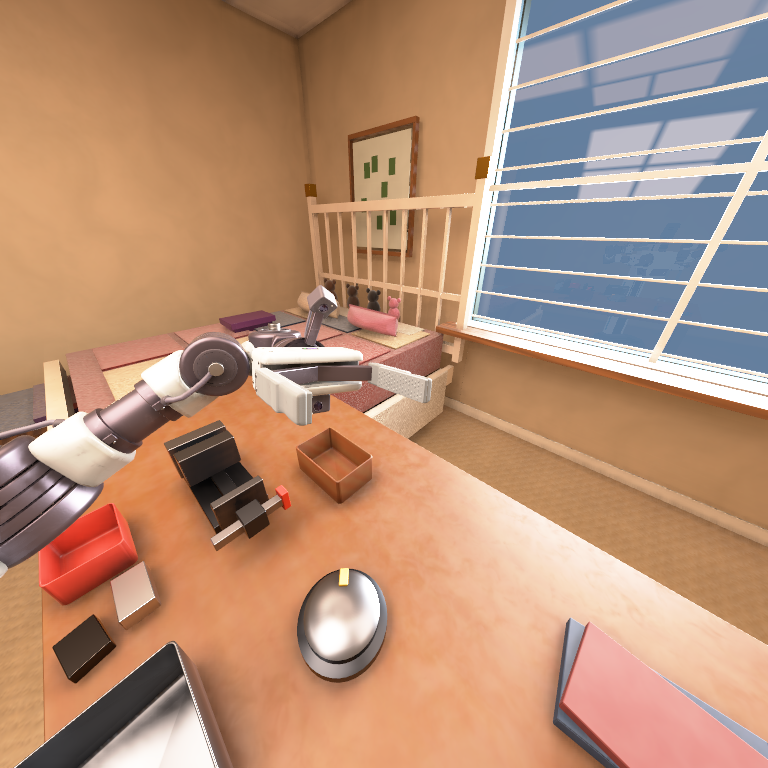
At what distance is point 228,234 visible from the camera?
7.466 feet

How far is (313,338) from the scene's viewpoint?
32.1 centimetres

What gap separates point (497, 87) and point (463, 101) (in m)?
0.27

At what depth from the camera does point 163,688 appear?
401mm

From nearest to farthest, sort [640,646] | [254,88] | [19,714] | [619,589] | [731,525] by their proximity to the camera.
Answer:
[640,646], [619,589], [19,714], [731,525], [254,88]

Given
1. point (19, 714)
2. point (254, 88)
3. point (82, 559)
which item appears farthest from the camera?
point (254, 88)

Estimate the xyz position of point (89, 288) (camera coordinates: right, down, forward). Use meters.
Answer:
(-1.919, -0.622, 1.810)

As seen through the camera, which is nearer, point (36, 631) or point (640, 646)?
point (640, 646)

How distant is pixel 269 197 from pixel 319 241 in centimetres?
52.5

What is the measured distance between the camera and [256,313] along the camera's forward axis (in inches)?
79.94

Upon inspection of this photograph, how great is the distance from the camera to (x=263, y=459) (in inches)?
31.85

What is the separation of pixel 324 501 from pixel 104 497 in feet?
1.80

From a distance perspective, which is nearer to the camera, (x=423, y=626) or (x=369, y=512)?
(x=423, y=626)

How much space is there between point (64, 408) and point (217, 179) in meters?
1.90

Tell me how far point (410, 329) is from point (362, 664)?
1.74 m

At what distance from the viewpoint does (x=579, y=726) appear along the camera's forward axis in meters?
0.36

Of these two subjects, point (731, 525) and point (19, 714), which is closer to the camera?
point (19, 714)

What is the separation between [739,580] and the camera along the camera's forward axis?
4.104 ft

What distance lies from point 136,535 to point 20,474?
0.47 metres

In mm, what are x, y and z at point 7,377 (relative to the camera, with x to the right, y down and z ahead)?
(-2284, -39, 1685)

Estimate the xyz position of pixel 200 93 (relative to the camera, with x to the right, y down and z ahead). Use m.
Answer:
(-1.245, -1.971, 1.885)

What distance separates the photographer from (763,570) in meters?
1.29

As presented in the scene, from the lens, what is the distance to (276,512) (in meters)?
0.66
